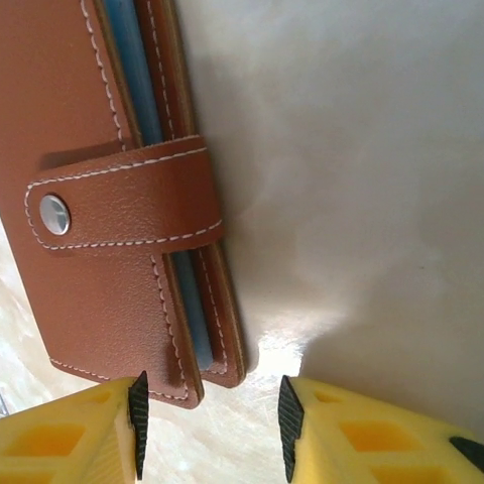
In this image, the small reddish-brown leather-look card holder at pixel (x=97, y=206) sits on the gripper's left.
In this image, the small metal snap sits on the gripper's left.
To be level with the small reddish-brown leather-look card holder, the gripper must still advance 1.6cm.
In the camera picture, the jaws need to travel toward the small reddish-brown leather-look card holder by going up.
